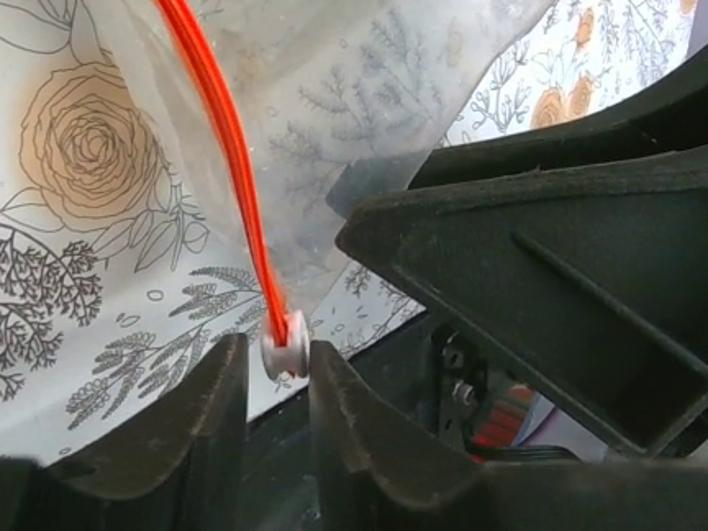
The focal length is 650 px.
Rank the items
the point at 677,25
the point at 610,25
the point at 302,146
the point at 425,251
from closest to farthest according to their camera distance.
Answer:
the point at 425,251, the point at 302,146, the point at 610,25, the point at 677,25

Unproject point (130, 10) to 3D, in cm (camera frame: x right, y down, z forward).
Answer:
(-5.2, -5.9, 14.4)

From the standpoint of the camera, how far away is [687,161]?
0.133 metres

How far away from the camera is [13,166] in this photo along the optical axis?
0.137 metres

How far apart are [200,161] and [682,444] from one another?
13.4 centimetres

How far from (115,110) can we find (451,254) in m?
0.088

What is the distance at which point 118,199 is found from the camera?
0.160 meters

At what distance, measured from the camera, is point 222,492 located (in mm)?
85

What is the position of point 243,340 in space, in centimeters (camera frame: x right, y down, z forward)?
(-2.5, 1.7, 14.3)

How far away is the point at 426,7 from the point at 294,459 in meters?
0.179

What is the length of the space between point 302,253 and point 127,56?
93 mm

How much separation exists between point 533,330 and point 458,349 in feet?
0.598

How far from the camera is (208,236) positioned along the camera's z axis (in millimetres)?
187

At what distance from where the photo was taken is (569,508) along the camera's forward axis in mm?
34

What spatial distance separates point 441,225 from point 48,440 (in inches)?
4.55

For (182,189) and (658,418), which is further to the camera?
(182,189)

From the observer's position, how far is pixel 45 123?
14.0 centimetres

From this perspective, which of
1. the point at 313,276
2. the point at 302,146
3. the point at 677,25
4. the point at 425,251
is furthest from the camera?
the point at 677,25

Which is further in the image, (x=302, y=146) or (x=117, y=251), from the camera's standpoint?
(x=302, y=146)

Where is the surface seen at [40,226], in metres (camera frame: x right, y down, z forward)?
(-0.074, -0.009, 0.145)

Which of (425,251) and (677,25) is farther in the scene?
(677,25)

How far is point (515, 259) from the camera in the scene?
140 millimetres

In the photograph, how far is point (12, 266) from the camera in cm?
14.2
